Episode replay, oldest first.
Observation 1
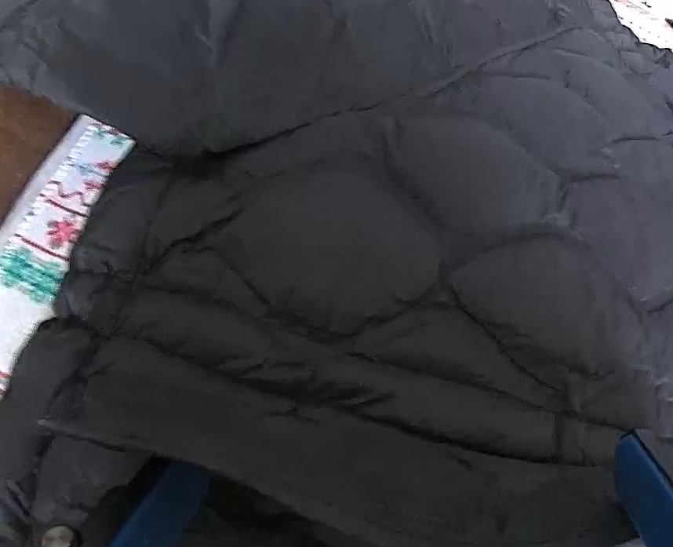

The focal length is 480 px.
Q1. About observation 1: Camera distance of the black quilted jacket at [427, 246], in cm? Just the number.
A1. 16.7

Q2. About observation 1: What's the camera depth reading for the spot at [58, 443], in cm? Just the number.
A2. 11.7

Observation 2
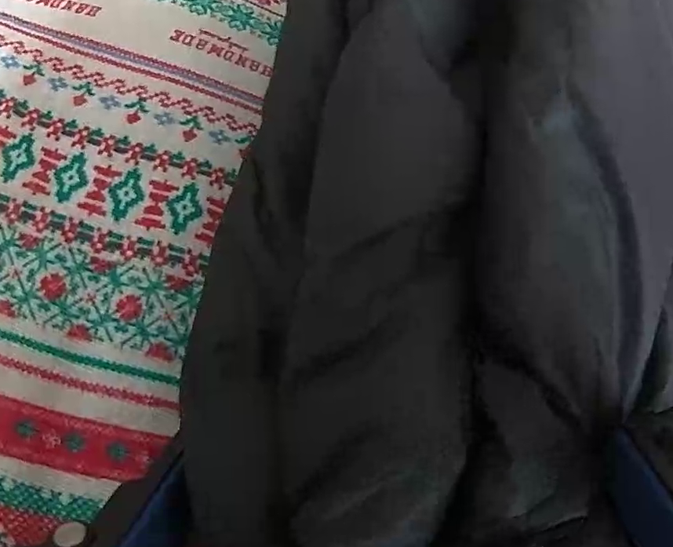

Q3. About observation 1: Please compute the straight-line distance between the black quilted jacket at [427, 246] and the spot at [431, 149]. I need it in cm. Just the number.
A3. 4.3

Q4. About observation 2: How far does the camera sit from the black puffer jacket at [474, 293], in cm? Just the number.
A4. 9.1

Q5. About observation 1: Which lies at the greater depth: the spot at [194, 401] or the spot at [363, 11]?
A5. spot at [363, 11]

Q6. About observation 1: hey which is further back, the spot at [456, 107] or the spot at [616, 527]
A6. spot at [456, 107]

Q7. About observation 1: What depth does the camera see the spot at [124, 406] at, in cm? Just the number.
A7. 11.8

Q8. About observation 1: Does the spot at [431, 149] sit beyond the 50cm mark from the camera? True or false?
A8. false

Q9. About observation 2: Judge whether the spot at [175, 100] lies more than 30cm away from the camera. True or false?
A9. false

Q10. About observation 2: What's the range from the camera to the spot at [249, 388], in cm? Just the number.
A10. 9.6

